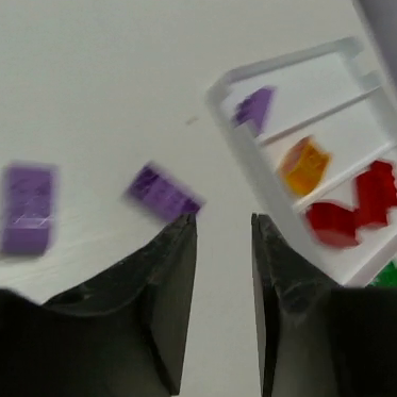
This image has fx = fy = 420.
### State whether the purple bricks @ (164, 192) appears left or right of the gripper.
left

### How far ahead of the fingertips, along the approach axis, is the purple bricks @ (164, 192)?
135 millimetres

